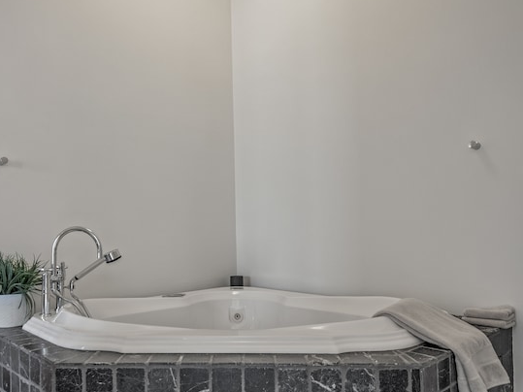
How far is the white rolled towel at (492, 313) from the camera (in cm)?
174.6
